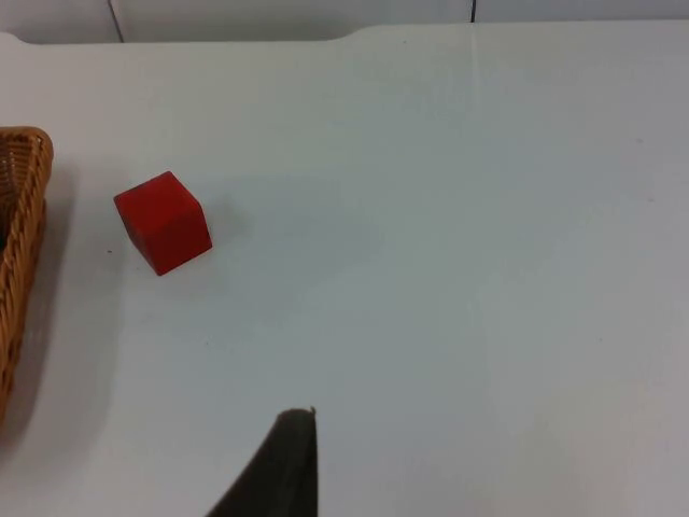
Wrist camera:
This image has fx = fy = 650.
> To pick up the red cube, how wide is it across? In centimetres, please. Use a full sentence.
The red cube is roughly 5.7 cm across.
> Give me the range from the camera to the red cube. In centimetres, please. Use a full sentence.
Looking through the camera, the red cube is about 48.5 cm away.
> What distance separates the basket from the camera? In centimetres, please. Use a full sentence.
Seen from the camera, the basket lies at a depth of 53.6 cm.
